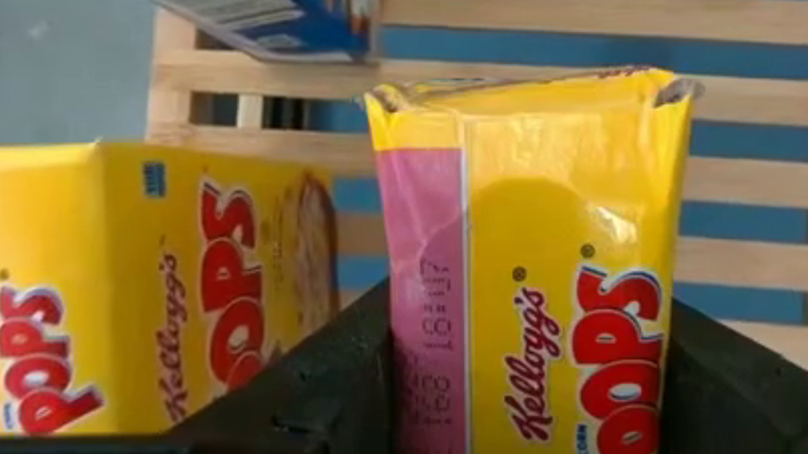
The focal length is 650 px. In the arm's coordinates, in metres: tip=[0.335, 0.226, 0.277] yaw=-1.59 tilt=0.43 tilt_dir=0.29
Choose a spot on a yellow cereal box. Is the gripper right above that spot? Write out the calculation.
Yellow cereal box: pixel (531, 169)
Spot straight below the gripper: (514, 303)
Offset right in the picture ≈ 0.004 m
Offset up in the picture ≈ 0.019 m
Picture right, in the arm's axes = (cos(yaw), sin(yaw)) = (cos(-1.59), sin(-1.59)) = (-0.019, -1.000)
Picture up, in the arm's axes = (-sin(yaw), cos(yaw)) = (1.000, -0.019)
Move = offset right × picture right + offset up × picture up = 0.004 × (-0.019, -1.000) + 0.019 × (1.000, -0.019) = (0.019, -0.004) m
Goal = tip + move = (0.335, 0.226) + (0.019, -0.004) = (0.354, 0.222) m
Distance to move = √(0.019² + (-0.004)²) = 0.019 m
Lined up (within 0.02 m)? 0.019 < 0.02, so yes
